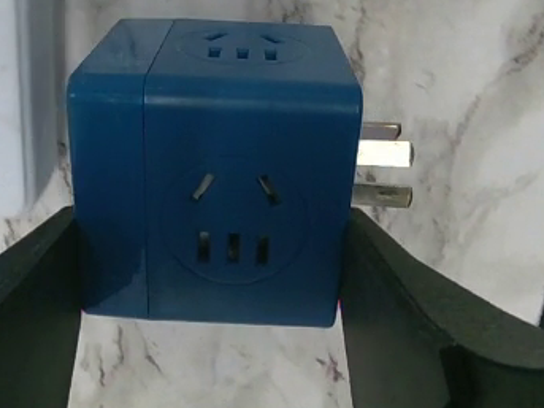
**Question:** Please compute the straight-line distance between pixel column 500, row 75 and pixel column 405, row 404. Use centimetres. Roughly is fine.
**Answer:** They're about 13 cm apart.

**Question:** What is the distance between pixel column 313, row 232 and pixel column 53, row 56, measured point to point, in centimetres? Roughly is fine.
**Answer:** ~10 cm

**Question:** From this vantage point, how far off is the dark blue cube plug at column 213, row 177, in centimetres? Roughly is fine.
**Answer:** It's roughly 13 cm from the lens.

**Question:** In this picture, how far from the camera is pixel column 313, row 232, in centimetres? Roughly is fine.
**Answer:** The camera is 13 cm from pixel column 313, row 232.

